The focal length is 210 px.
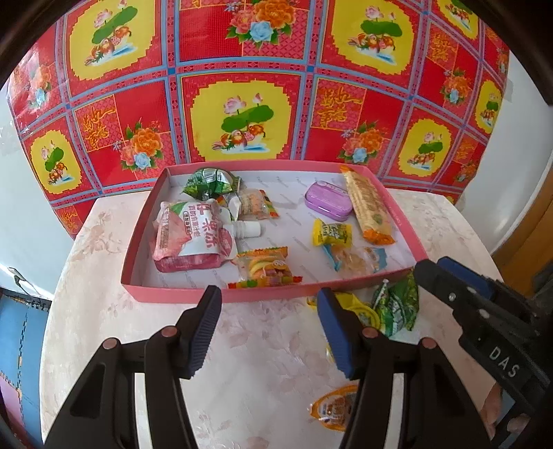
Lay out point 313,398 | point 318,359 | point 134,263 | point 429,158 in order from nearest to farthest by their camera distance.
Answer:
point 313,398
point 318,359
point 134,263
point 429,158

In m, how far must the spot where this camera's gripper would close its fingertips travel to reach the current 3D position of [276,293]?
0.026

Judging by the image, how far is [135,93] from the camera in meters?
0.160

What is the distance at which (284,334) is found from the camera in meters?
0.151

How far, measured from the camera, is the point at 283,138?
240mm

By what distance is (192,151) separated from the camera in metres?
0.234

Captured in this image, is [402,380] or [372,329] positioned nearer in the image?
[372,329]

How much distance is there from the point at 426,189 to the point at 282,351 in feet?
1.313

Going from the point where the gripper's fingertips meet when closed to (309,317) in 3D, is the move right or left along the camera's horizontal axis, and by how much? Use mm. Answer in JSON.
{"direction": "right", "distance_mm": 34}

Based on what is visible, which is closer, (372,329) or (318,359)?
(372,329)

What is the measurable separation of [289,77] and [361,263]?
202mm

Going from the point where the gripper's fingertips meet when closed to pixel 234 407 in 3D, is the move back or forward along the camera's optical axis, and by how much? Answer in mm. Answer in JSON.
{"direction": "back", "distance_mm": 21}

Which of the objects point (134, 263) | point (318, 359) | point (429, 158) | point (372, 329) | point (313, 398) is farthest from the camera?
point (429, 158)

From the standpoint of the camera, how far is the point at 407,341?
0.470 feet

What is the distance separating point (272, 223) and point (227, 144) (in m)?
0.111

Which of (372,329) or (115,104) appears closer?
(372,329)

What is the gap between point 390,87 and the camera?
184 millimetres

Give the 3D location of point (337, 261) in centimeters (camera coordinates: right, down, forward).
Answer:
(5.8, 2.2, 16.9)

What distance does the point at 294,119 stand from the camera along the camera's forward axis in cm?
22.1

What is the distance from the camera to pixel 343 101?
20.5 centimetres

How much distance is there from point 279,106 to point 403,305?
0.234 m

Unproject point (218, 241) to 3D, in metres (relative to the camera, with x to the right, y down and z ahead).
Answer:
(-0.042, 0.005, 0.178)

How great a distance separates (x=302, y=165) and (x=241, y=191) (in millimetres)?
97

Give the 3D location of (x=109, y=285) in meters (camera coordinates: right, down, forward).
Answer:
(-0.156, 0.049, 0.161)

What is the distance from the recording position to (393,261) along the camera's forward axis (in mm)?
202

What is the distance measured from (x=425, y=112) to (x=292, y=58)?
20.7 cm

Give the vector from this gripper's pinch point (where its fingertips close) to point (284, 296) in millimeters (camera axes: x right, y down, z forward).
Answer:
(14, 14, 33)
